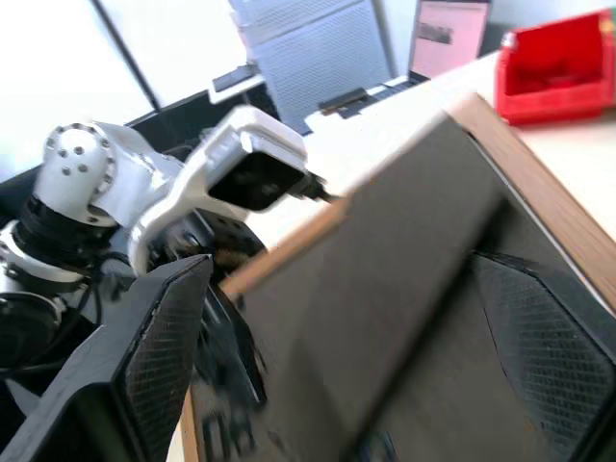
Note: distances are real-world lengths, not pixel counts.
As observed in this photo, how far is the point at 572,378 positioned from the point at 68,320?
33.3cm

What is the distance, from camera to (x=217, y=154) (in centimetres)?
17.6

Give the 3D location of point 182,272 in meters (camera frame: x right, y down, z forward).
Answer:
(-0.027, 0.010, 0.086)

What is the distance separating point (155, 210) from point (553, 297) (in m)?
0.181

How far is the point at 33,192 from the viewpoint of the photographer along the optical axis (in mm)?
264

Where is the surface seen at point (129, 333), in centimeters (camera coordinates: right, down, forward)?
(-3.0, 1.8, 6.4)

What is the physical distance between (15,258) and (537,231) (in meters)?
0.309

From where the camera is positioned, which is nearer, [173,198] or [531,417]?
[531,417]

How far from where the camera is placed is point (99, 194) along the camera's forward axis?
0.789 feet

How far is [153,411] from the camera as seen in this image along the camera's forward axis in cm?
6.6

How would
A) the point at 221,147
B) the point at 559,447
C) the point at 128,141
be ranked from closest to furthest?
the point at 559,447
the point at 221,147
the point at 128,141

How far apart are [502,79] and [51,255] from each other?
1.653 ft

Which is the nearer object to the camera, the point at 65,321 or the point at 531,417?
the point at 531,417

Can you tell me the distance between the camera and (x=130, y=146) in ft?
0.801

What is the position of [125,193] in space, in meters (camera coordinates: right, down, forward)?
(-0.111, -0.023, 0.236)

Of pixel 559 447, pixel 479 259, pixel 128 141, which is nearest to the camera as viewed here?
pixel 559 447

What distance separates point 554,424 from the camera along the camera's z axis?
0.225 ft

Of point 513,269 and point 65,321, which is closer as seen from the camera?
point 513,269

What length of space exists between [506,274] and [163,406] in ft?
0.254

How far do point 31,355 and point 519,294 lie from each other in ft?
1.098

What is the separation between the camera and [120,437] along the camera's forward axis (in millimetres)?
60

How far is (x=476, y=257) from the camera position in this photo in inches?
3.99

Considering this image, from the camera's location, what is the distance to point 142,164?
23.3 cm
